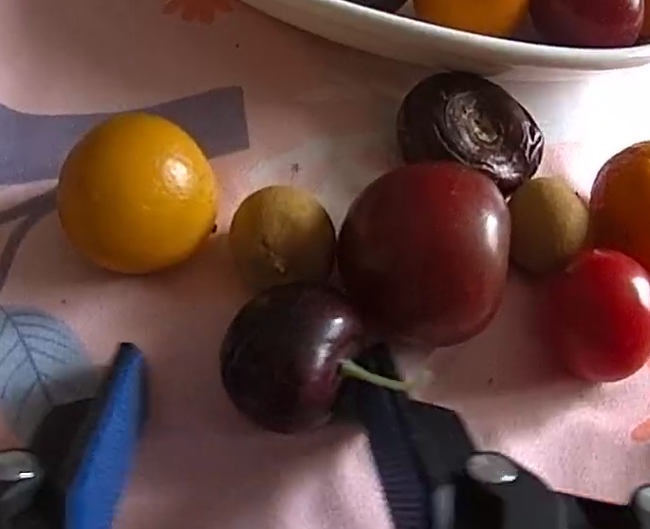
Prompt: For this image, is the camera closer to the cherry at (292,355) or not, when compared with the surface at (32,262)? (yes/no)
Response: yes

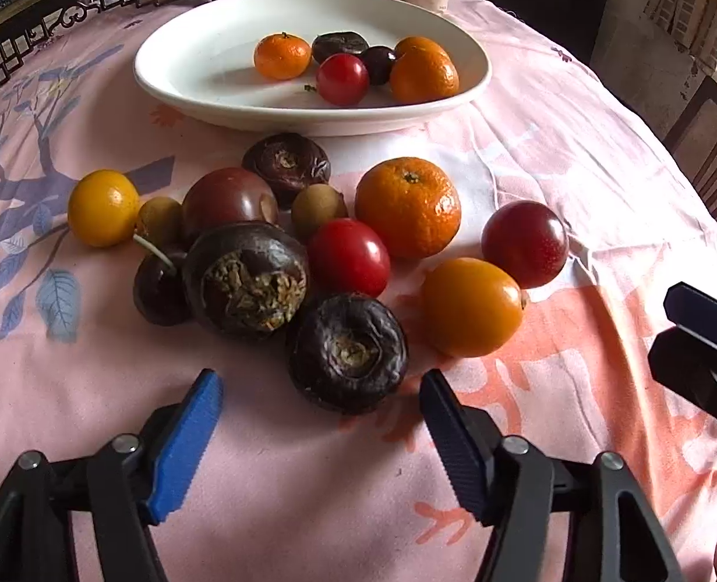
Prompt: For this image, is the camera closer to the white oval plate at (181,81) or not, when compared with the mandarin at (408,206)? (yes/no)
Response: no

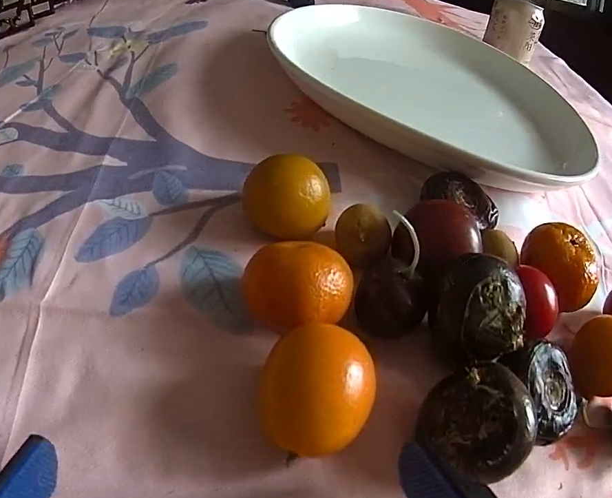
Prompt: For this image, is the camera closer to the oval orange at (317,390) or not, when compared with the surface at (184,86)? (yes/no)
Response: yes

